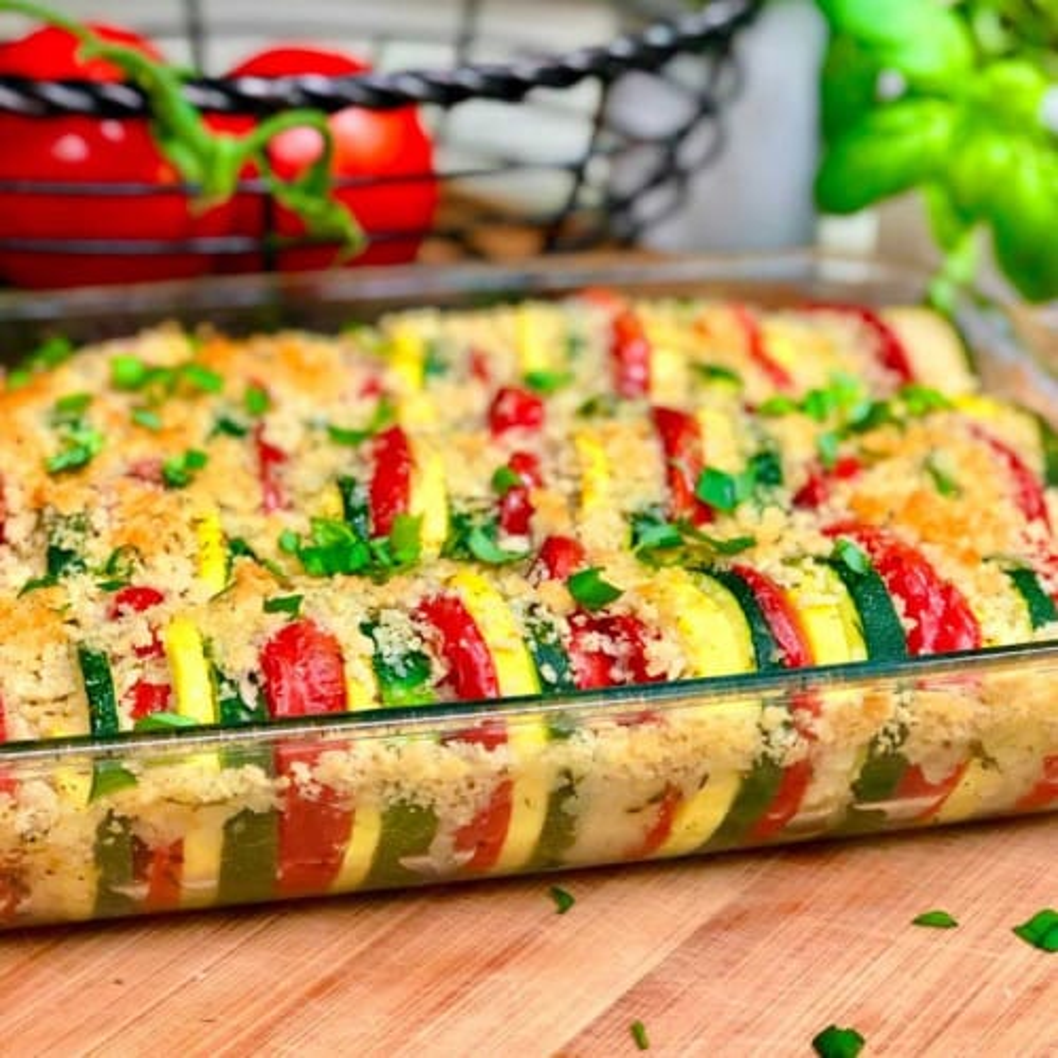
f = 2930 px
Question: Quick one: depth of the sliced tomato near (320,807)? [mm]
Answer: I'd say 535 millimetres.

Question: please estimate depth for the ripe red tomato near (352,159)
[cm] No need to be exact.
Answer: Estimated at 75 centimetres.

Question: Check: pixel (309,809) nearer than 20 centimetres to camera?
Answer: no

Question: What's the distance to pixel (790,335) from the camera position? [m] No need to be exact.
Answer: It's roughly 0.71 metres from the lens.

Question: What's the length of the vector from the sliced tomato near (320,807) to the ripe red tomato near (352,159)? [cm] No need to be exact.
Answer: I'd say 26 centimetres.

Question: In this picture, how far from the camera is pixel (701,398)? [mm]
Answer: Maybe 672 millimetres.

